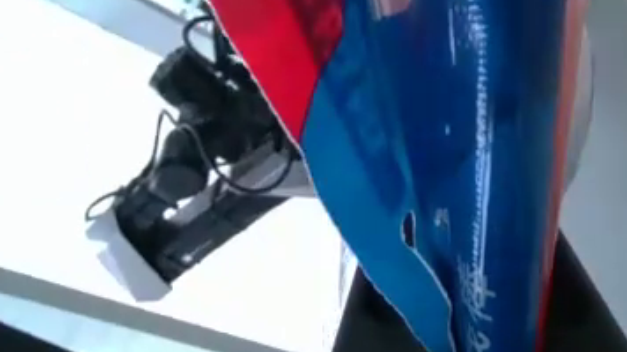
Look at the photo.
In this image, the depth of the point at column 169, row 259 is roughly 68.8 cm.
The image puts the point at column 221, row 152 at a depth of 63.1 cm.
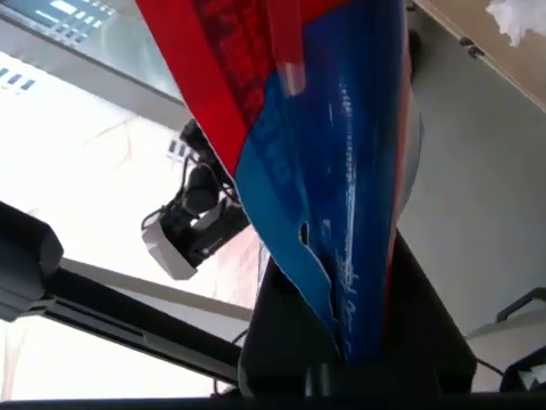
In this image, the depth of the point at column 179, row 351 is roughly 34.6 cm.
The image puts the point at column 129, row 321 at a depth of 32.2 cm.
